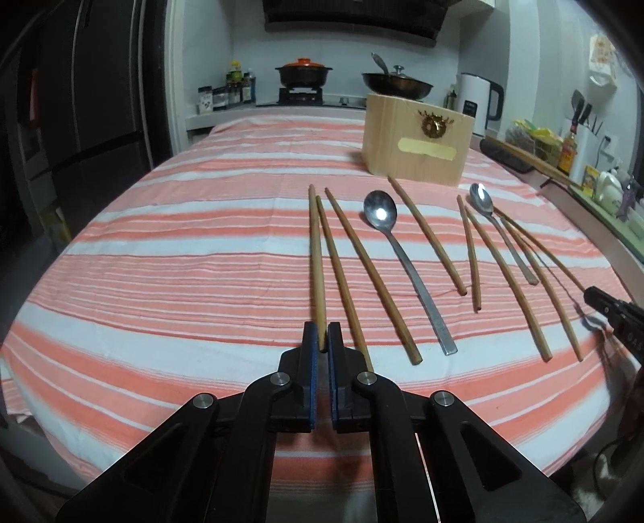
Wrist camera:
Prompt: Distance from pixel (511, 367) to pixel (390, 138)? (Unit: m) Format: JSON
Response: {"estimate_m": 0.314}

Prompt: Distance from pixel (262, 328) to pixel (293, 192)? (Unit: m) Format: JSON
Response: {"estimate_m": 0.192}

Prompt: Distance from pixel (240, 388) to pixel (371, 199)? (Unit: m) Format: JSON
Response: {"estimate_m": 0.204}

